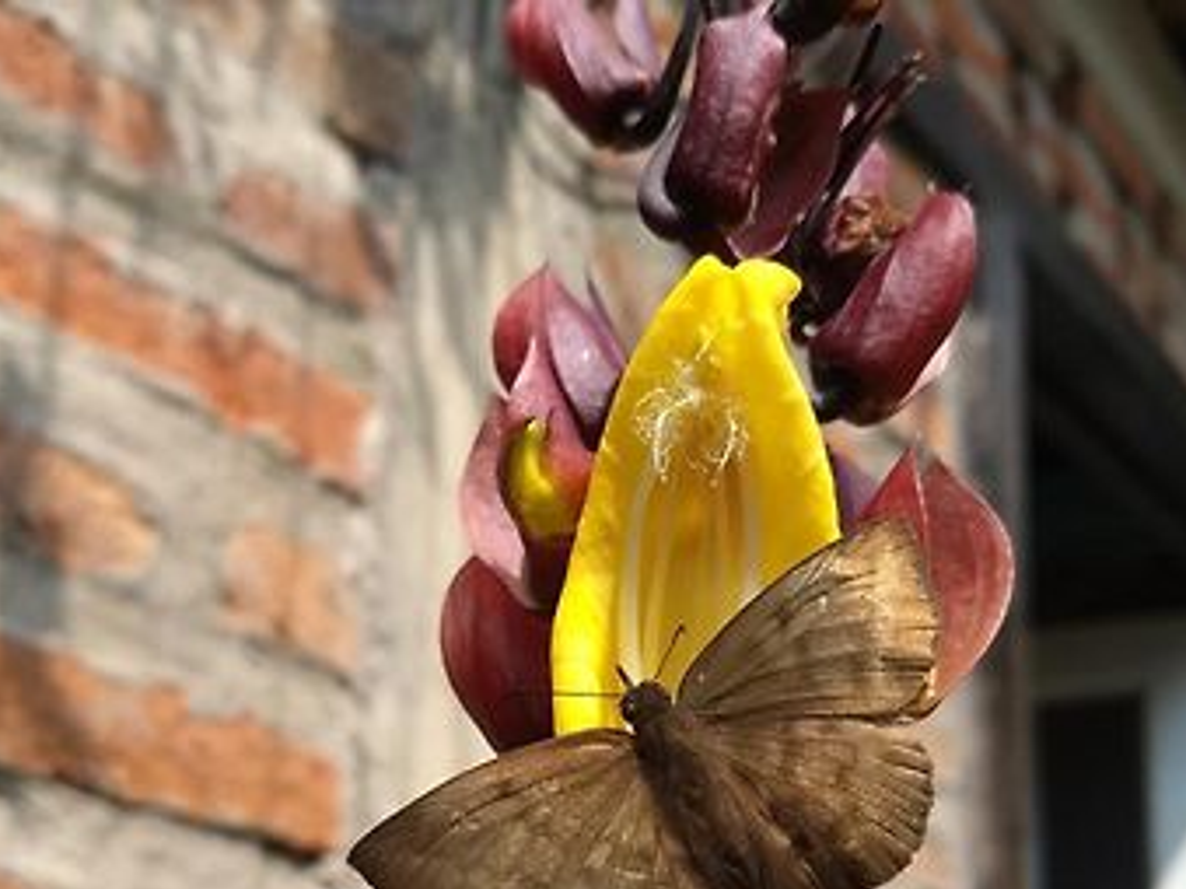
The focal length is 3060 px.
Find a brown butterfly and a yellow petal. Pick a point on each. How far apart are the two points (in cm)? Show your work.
Brown butterfly: at (701, 796), depth ~ 22.6 cm
Yellow petal: at (690, 488), depth ~ 24.7 cm
Difference across the image ~ 2.5 cm
Depth difference = 24.7 - 22.6 = 2.1 cm
Distance = sqrt(difference across the image**2 + depth difference**2) = sqrt(2.5**2 + 2.1**2) = 3.3 cm
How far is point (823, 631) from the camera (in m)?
0.230
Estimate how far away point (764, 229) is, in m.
0.268
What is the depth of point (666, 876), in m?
0.225
